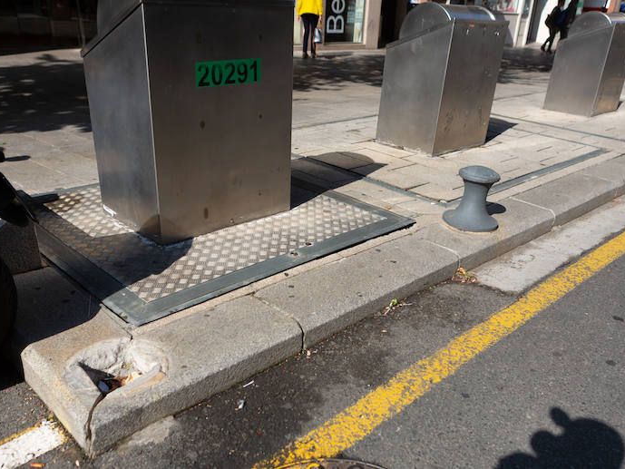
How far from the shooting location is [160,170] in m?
3.38

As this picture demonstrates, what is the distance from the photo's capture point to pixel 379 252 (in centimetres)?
365

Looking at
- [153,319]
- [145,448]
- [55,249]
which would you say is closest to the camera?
[145,448]

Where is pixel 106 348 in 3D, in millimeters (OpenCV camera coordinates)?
(-959, 533, 2556)

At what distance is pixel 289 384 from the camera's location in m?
2.62

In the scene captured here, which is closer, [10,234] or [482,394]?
[482,394]

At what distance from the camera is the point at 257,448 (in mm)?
2244

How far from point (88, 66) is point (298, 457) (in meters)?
2.84

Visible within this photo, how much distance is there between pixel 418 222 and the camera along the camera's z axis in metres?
4.23

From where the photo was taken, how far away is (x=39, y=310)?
2817mm

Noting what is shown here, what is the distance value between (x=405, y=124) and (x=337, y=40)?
40.4ft

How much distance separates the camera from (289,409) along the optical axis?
246cm

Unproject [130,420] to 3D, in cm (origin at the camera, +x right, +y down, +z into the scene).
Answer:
(-74, 76, 223)

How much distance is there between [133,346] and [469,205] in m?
2.65

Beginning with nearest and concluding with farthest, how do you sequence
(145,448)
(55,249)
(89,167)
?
(145,448) → (55,249) → (89,167)

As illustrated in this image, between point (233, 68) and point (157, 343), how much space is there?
184 cm

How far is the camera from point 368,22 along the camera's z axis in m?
18.0

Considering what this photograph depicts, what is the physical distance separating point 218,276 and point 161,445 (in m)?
1.17

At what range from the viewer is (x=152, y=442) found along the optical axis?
88.5 inches

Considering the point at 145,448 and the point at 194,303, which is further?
the point at 194,303

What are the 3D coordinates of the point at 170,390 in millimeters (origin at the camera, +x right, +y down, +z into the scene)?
(-603, 666, 2334)

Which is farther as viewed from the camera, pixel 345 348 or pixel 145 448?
pixel 345 348

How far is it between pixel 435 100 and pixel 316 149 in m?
1.43
